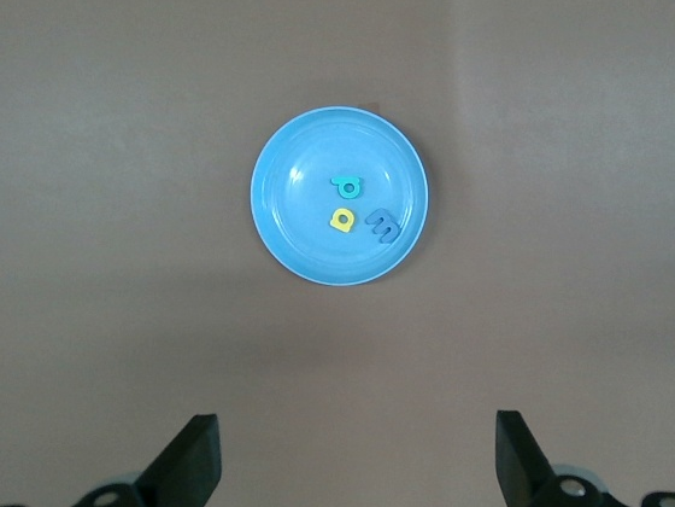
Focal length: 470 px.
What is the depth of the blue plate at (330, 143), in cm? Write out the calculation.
Physical span ≈ 19.8 cm
Edge pixels: (339, 106), (339, 285)
Apparent span = 285 - 106 = 179 px
Distance = focal length * physical span / apparent span = 470 * 19.8 / 179 = 52.0 cm
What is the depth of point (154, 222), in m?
0.553
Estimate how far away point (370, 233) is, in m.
0.538
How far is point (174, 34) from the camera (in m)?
0.528
